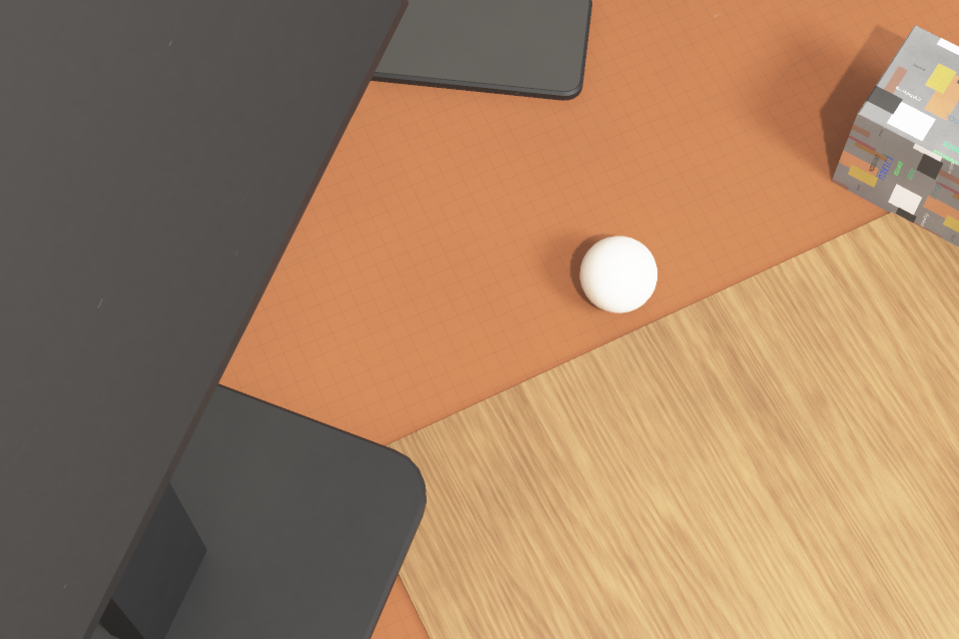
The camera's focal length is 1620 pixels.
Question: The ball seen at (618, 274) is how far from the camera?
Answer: 82.5 centimeters

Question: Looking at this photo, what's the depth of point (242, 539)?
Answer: 79.5 centimeters

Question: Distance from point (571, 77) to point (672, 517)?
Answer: 26.1 centimeters

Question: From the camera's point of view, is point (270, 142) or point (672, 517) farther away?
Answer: Point (672, 517)

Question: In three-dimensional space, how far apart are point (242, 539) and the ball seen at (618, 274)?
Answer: 23.1 centimeters

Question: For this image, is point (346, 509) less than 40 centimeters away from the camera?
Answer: No

